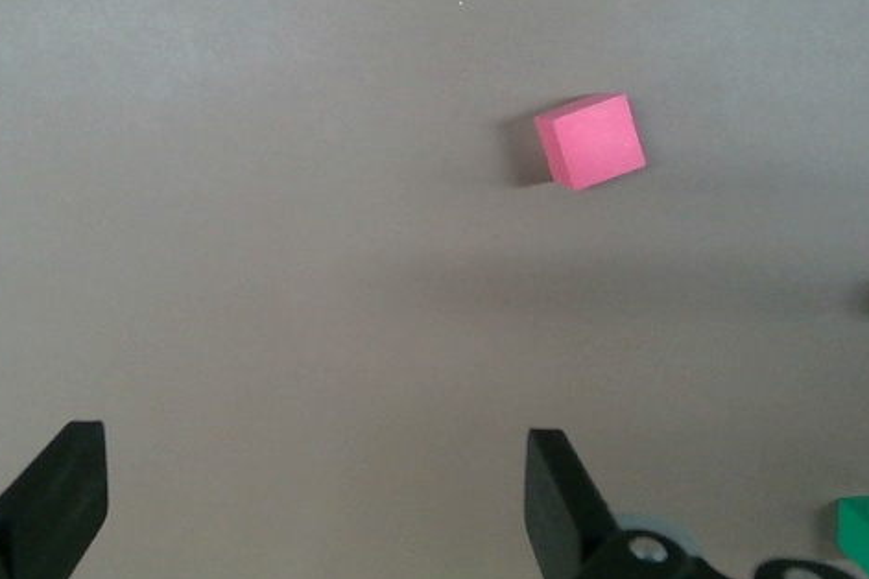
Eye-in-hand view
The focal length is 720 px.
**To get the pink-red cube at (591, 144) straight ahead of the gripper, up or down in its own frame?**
It's up in the gripper's frame.

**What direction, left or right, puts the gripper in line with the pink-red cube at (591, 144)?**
My answer: right.

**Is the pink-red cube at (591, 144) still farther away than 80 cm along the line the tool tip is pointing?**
No

